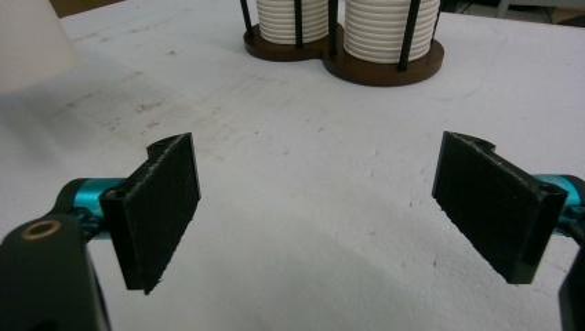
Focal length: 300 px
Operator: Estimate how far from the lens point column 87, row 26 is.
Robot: About 43.5 centimeters
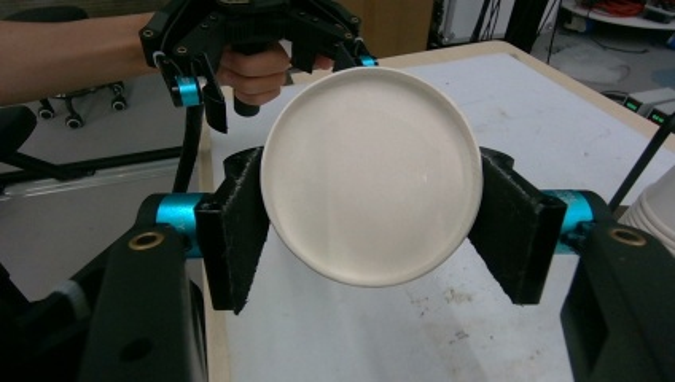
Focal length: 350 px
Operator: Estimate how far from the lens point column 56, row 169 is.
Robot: About 137.7 centimeters
